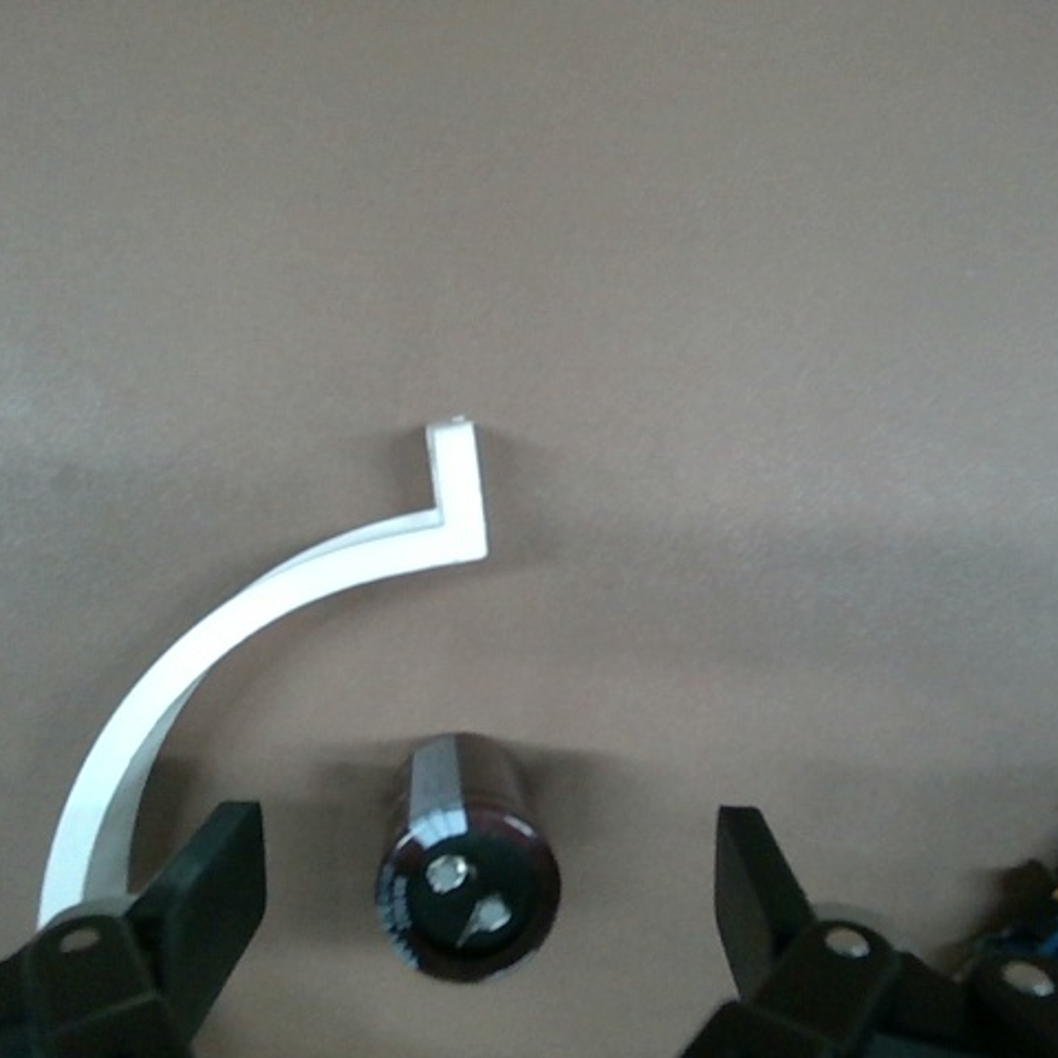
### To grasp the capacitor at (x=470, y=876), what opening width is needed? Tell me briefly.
Around 2.8 cm across.

